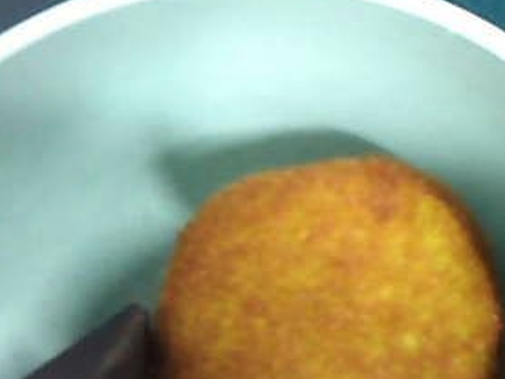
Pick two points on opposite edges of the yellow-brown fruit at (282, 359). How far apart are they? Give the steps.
Physical size ≈ 5.1 cm
Edges: (160, 359), (498, 359)
Size in the image = 498 − 160 = 338 px
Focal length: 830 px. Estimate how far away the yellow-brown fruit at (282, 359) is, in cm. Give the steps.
Distance = focal length × physical size ÷ size in the image = 830 × 5.1 ÷ 338 = 12.5 cm
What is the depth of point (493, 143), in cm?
12.9
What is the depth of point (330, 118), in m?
0.142
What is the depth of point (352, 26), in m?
0.119
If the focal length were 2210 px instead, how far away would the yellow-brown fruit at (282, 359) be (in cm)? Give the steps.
Distance = focal length × physical size ÷ size in the image = 2210 × 5.1 ÷ 338 = 33.3 cm
